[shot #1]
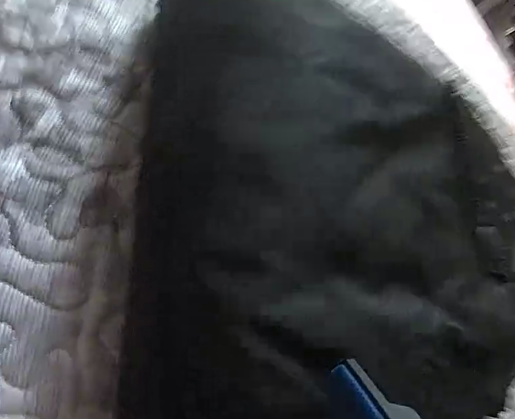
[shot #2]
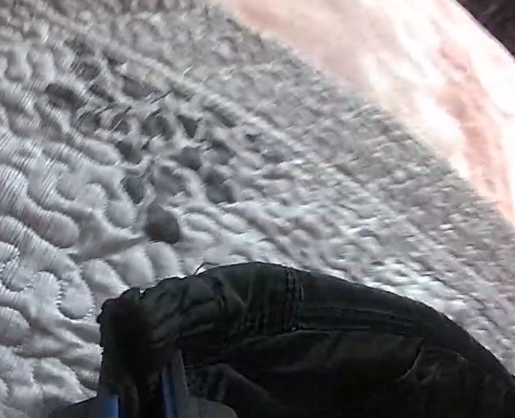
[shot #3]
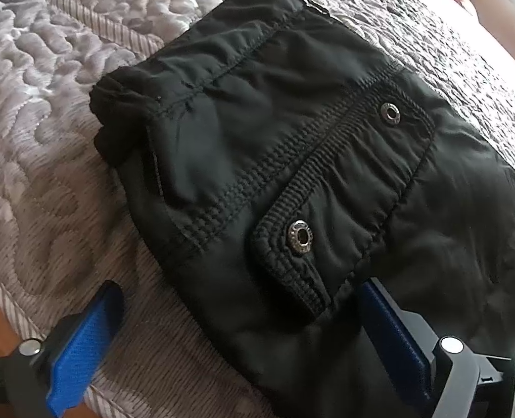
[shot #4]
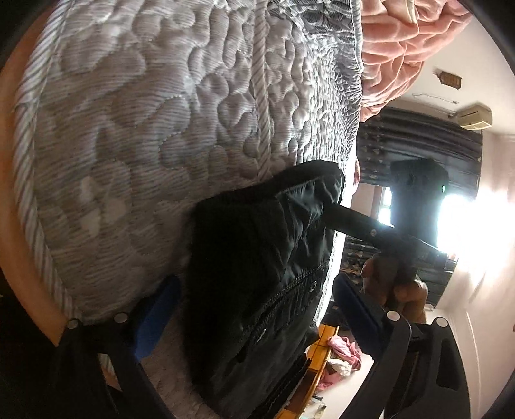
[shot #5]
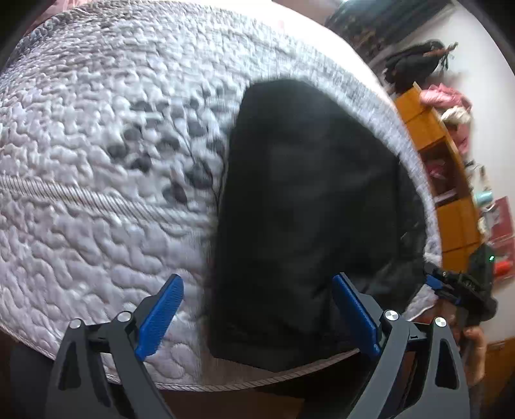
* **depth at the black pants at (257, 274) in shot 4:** 3.4 inches.
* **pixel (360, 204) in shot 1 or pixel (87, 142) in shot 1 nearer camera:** Pixel (360, 204) in shot 1.
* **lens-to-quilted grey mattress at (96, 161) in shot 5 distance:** 5.1 inches.
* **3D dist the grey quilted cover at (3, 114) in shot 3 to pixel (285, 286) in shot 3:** 6.5 inches.
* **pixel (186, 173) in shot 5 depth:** 6.5 inches.
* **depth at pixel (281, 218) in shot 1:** 5.5 inches.
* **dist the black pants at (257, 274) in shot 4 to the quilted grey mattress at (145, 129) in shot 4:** 3.1 inches.
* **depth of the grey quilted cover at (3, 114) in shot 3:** 4.7 inches.
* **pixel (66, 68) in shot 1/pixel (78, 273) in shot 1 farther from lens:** Pixel (66, 68) in shot 1.
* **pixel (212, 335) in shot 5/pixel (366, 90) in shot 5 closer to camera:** Pixel (212, 335) in shot 5.
